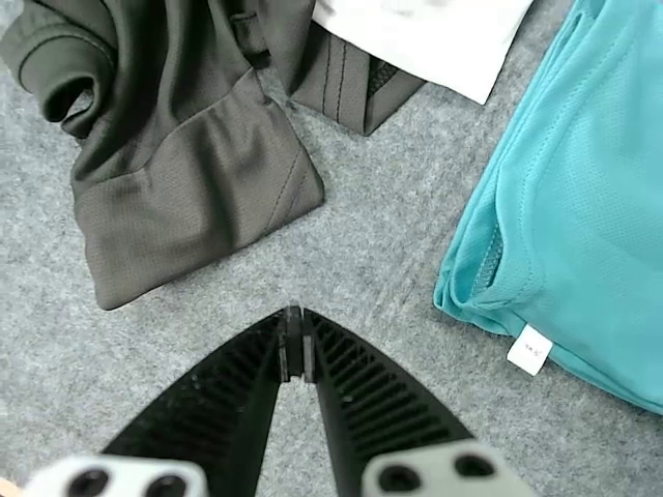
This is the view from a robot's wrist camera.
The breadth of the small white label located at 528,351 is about 1.3 cm.
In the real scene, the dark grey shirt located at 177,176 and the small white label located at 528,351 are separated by 15.5 cm, point to point.
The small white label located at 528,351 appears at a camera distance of 19.0 cm.
